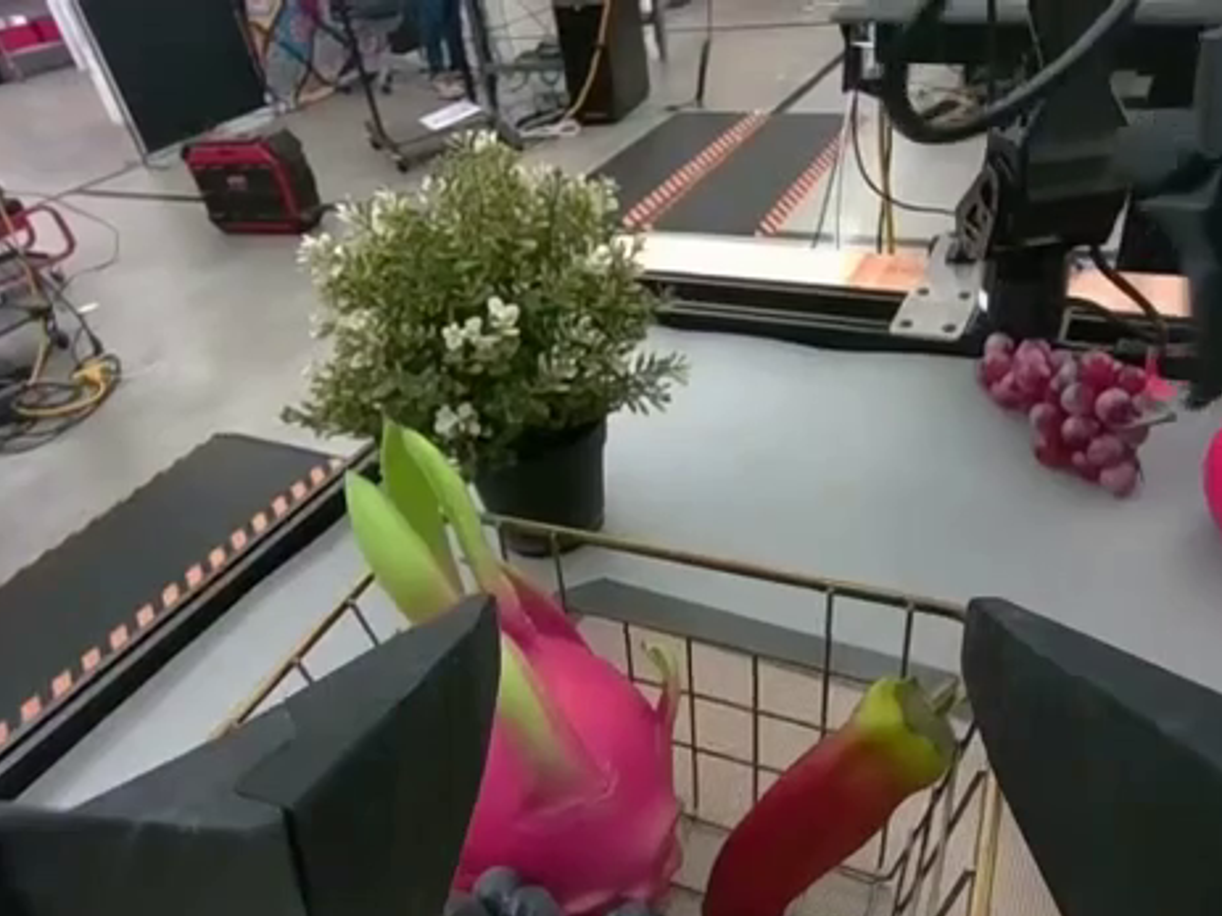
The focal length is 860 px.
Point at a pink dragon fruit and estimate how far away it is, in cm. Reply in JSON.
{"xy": [558, 769], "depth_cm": 26.3}
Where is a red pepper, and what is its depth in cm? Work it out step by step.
Position in the image: (822, 803)
Opposite edges: (784, 772), (859, 847)
Span in pixels = sqrt((859 - 784)^2 + (847 - 772)^2) = 106 px
Actual span: about 3.2 cm
Depth = focal length * actual span / span in pixels = 860 * 3.2 / 106 = 26.0 cm
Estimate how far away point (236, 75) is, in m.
4.480
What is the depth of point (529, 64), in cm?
409.2
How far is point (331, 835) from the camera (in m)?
0.063
